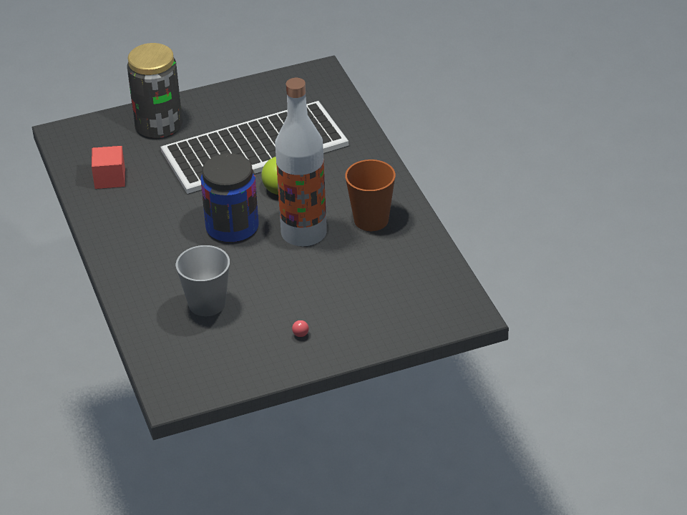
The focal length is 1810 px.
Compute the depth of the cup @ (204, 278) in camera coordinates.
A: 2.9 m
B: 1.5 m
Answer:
A
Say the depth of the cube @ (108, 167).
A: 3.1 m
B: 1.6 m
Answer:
A
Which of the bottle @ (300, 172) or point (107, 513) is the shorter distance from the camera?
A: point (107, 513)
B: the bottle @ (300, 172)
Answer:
B
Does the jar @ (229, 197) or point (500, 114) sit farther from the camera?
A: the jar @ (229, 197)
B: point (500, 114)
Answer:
B
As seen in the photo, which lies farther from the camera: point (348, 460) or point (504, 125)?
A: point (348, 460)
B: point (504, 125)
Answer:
B
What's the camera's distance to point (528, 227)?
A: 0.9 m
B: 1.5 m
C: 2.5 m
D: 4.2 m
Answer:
D
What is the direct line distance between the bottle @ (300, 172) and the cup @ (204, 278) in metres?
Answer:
0.2 m.
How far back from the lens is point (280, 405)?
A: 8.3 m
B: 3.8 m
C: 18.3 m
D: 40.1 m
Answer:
B
